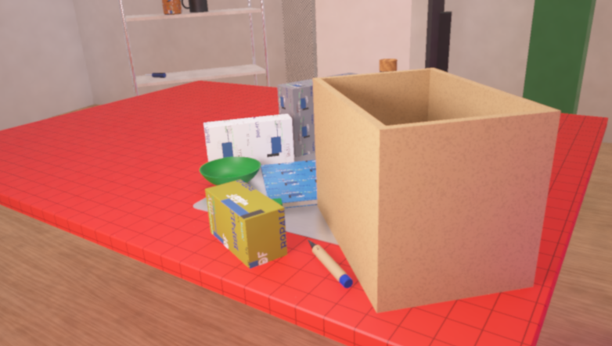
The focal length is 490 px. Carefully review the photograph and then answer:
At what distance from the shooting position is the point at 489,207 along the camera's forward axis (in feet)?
1.77

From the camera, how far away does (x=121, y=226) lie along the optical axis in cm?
79.5

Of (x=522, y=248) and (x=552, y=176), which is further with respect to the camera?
(x=552, y=176)

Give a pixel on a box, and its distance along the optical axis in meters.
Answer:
[247,222], 0.635 meters

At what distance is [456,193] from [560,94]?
5.995ft

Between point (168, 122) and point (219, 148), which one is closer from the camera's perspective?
point (219, 148)

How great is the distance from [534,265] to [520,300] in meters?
0.05

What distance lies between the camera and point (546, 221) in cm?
75.3

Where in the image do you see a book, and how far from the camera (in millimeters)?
(291,183), 909 millimeters

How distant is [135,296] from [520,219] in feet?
4.80

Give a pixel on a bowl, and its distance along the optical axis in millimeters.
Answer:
(230, 169), 988 millimeters

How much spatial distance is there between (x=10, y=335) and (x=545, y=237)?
1575mm

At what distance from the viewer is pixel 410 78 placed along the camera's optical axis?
0.78 m

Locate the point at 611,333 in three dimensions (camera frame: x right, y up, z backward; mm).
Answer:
(892, -468, -1427)

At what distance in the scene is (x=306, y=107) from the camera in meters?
1.05

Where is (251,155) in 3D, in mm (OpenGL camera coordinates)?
(-114, 38, -1013)

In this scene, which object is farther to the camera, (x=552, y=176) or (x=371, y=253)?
(x=552, y=176)

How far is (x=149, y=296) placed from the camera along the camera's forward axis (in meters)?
1.69

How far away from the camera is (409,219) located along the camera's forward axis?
52.5cm

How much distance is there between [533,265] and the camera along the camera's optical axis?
1.917 ft
